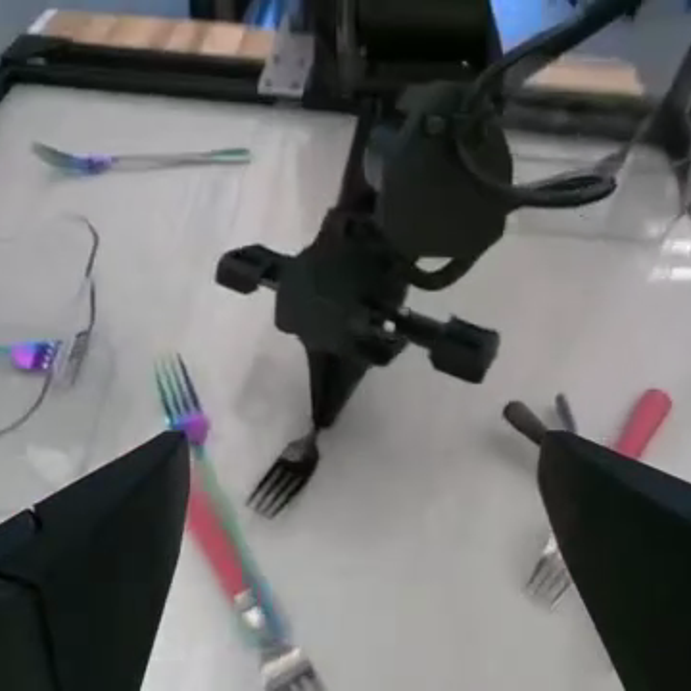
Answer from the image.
Prompt: Would moving the gripper 0.2 m in its pointing direction leave it still before the red handle near (651, 409)? (Y/N)
Response: Y.

Prompt: does the gripper need to shift right to line up with the red handle near (651, 409)
(Y/N)
Response: Y.

